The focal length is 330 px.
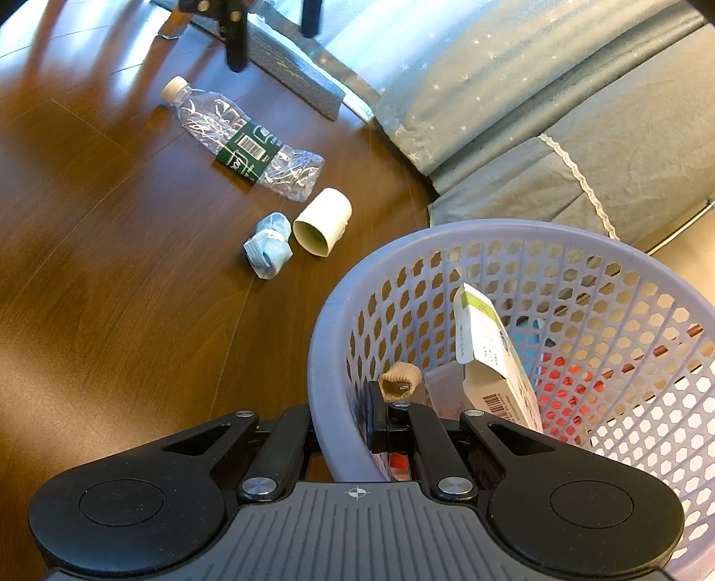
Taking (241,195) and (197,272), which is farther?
(241,195)

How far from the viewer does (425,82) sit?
74.6 cm

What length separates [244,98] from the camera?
41.5 centimetres

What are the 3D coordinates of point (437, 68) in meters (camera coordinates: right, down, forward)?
(0.340, -0.775, 0.694)

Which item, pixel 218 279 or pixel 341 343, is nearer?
pixel 341 343

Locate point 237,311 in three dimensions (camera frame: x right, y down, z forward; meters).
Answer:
(-0.099, 0.032, 0.220)

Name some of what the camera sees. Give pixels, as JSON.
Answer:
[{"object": "brown cardboard roll", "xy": [400, 385]}, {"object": "bottle", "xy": [244, 143]}, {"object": "lilac mesh basket", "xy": [492, 228]}, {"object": "grey mat", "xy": [291, 76]}]

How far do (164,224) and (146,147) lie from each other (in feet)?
0.40

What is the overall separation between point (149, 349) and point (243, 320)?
3.60 inches

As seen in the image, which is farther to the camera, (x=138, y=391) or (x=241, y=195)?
(x=241, y=195)

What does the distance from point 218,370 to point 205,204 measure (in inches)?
6.88

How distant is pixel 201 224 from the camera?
0.758 ft

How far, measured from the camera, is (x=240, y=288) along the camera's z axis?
0.765ft

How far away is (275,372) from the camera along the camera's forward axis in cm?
21.5

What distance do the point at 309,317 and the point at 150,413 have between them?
0.19 m

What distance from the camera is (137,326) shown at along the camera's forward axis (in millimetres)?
146

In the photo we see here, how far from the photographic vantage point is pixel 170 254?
193 mm

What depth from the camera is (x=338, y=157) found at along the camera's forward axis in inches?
22.38
